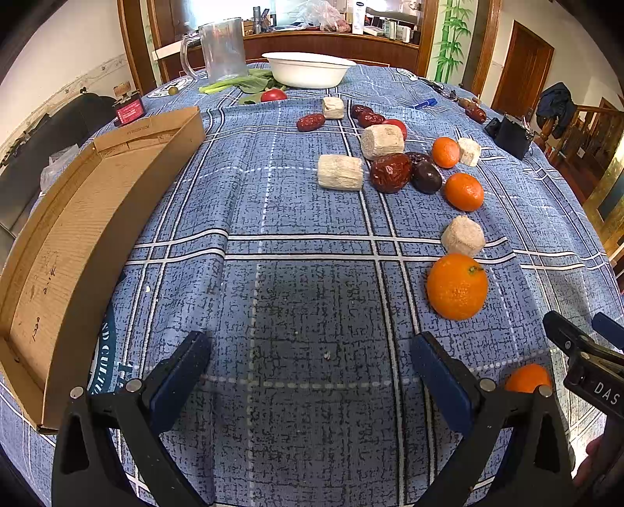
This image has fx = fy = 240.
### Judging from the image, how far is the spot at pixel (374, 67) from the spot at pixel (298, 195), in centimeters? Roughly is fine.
approximately 52 cm

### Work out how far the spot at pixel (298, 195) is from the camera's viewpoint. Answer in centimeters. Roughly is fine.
approximately 17 cm

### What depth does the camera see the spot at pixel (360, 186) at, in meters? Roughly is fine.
approximately 0.16 m

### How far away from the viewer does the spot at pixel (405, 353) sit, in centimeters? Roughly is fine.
approximately 11 cm

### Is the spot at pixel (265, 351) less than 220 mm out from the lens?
yep

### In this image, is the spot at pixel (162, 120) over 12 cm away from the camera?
yep

